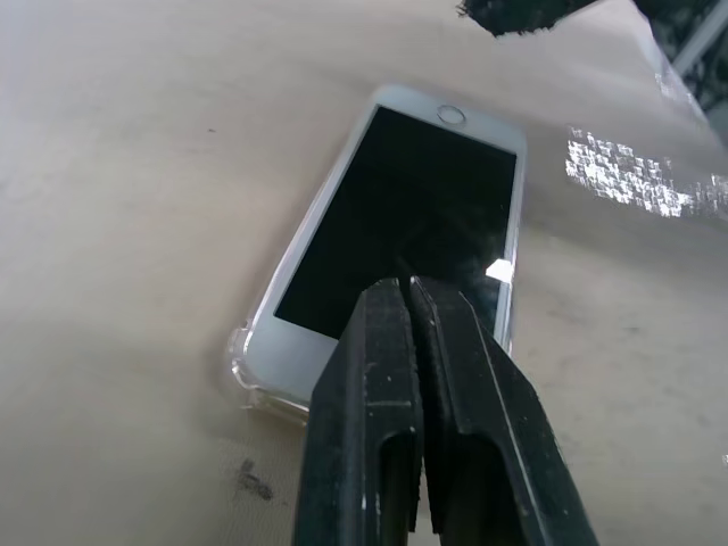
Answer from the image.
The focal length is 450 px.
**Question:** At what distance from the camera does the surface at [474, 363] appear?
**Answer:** Around 0.063 meters.

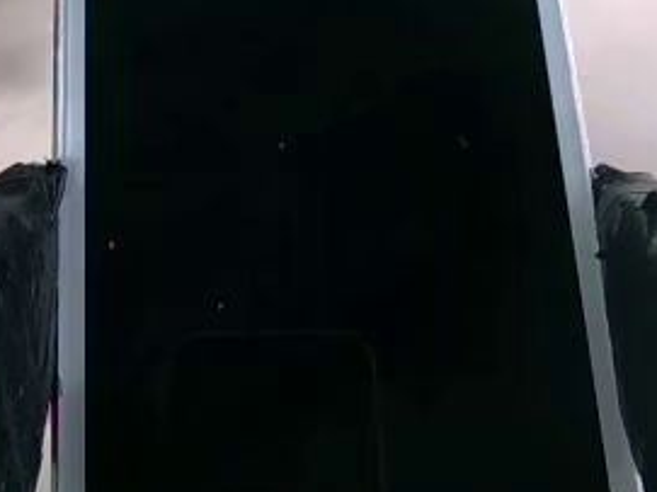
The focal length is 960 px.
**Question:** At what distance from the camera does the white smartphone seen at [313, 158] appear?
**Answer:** Around 0.101 meters.

